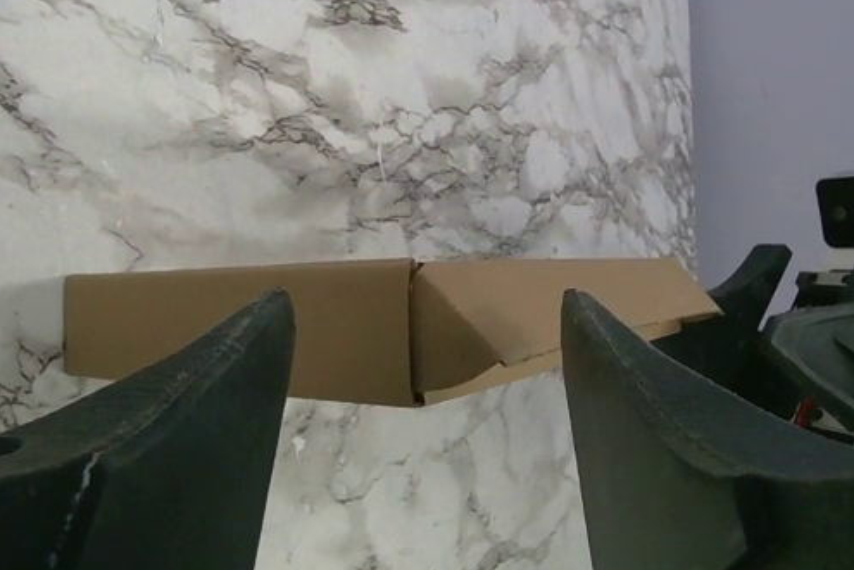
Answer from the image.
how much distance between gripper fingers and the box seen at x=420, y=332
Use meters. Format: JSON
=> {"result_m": 0.012}
